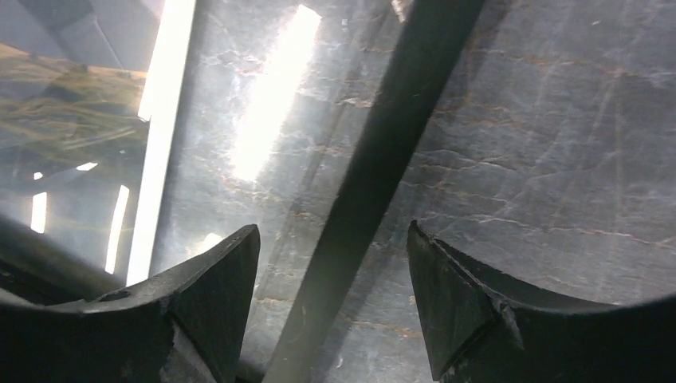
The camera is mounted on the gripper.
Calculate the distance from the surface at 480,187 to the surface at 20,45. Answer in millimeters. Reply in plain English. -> A string stretched from the surface at 480,187 to the surface at 20,45 would measure 225 millimeters.
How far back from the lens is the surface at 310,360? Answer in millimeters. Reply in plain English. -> The surface at 310,360 sits 197 millimeters from the camera.
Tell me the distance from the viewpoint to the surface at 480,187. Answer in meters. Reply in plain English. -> Seen from the camera, the surface at 480,187 lies at a depth of 0.140 meters.
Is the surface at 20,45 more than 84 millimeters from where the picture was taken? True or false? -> True.
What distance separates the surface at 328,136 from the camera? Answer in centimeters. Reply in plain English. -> Relative to the camera, the surface at 328,136 sits at a depth of 14.9 centimeters.
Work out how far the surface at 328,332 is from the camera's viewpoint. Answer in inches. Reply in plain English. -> The surface at 328,332 has a depth from the camera of 7.4 inches.
